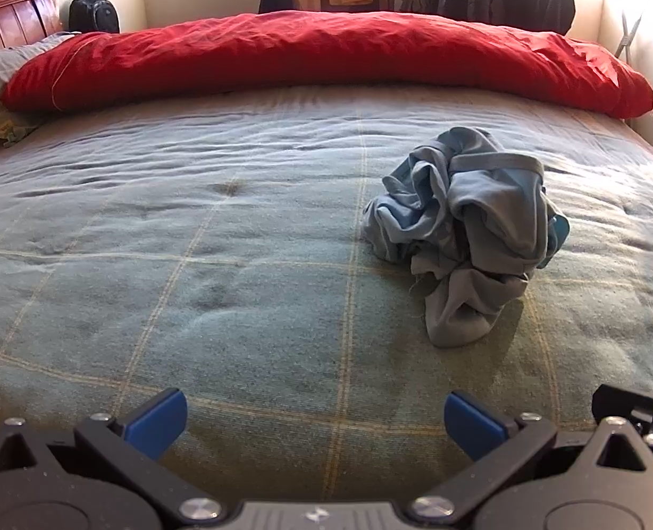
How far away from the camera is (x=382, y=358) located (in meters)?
0.278

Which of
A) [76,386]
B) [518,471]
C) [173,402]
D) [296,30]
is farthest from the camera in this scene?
[296,30]

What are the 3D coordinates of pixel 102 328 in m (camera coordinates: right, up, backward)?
(-0.192, -0.051, -0.298)

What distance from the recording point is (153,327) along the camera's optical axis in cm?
29.8

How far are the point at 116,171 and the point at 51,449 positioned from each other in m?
0.572

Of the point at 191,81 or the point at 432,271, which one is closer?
the point at 432,271

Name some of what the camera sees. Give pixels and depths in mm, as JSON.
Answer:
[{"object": "long puffy red duvet", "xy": [320, 58], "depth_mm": 784}, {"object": "crumpled blue-grey cotton garment", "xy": [470, 228], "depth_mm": 276}, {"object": "big green checked blanket", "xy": [160, 259], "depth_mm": 367}]

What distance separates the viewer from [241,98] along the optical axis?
787 mm

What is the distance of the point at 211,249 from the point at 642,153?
0.896m

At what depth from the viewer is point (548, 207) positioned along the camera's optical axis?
0.889 ft

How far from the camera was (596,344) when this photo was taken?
27.8 cm

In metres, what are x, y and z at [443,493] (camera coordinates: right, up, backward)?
(0.022, -0.041, -0.061)

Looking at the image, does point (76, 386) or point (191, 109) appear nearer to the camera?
point (76, 386)

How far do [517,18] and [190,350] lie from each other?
212.1 cm

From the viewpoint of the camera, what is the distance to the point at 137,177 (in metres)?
0.516

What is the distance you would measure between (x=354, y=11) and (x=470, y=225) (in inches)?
71.12

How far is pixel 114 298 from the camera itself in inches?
12.78

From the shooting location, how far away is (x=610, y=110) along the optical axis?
2.670 feet
